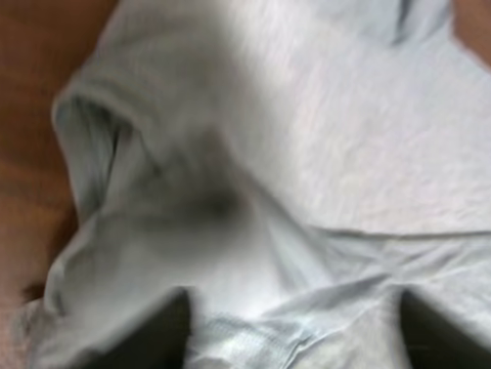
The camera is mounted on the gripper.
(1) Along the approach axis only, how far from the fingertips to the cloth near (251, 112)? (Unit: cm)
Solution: It's 12.3 cm.
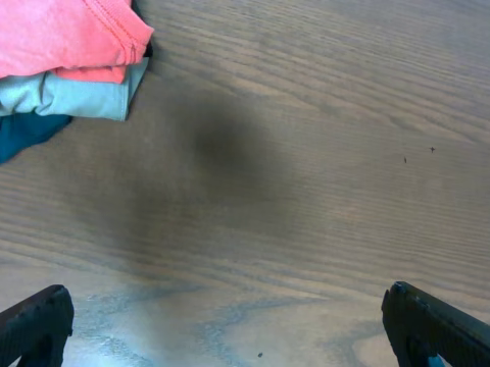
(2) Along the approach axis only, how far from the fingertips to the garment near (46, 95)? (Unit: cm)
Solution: It's 18.2 cm.
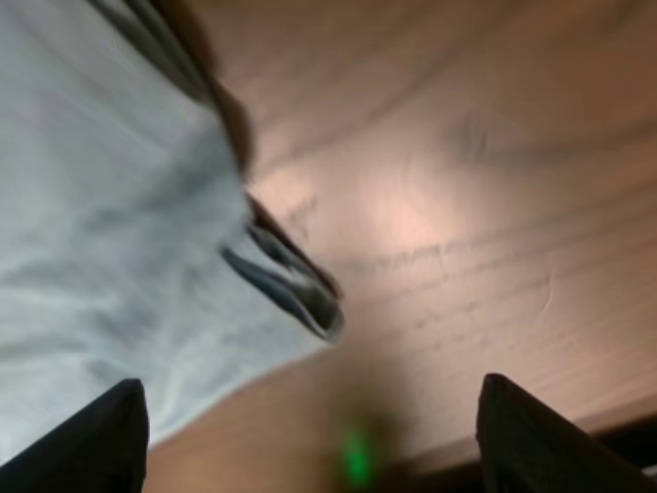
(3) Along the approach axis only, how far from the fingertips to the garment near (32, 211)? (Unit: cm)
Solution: It's 8.9 cm.
